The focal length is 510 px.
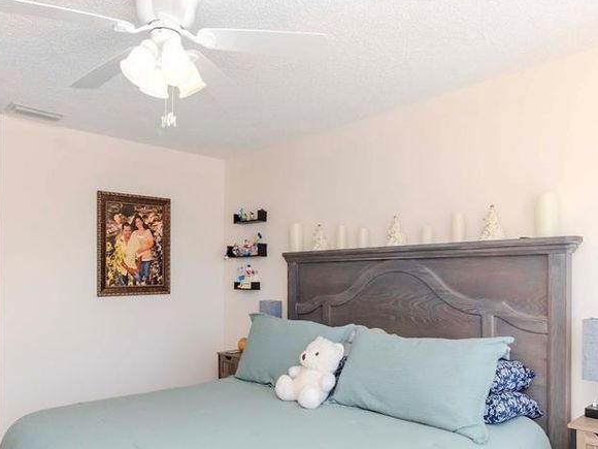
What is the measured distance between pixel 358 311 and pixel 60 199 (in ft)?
7.18

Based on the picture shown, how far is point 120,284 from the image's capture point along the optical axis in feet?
12.5

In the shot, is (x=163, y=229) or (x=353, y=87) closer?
(x=353, y=87)

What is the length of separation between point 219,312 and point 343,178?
1.71 metres

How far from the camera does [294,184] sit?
3986 mm

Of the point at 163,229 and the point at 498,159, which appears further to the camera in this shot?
the point at 163,229

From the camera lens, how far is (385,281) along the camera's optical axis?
122 inches

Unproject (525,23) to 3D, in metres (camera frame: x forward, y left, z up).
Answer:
(2.28, -0.93, 0.82)

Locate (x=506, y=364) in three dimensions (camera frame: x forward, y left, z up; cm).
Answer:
(243, -98, -67)

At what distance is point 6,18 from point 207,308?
9.13ft

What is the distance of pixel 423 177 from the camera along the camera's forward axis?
3.18 m

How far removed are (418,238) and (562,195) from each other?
0.81 m

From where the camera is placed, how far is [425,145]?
125 inches

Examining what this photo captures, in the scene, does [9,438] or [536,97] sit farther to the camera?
[536,97]

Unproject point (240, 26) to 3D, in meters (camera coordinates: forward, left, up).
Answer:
(2.21, 0.25, 0.81)

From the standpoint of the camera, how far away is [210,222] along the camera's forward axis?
4.50 metres

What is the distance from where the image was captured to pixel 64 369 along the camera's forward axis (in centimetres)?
345

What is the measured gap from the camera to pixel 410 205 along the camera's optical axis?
10.6 feet

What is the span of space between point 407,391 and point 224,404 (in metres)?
0.90

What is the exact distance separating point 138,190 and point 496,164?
2.58 m

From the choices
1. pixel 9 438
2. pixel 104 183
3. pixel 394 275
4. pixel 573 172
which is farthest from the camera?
pixel 104 183

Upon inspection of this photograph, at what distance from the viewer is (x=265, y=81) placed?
2828mm

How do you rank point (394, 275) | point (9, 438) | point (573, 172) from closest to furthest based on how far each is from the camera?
point (9, 438) < point (573, 172) < point (394, 275)
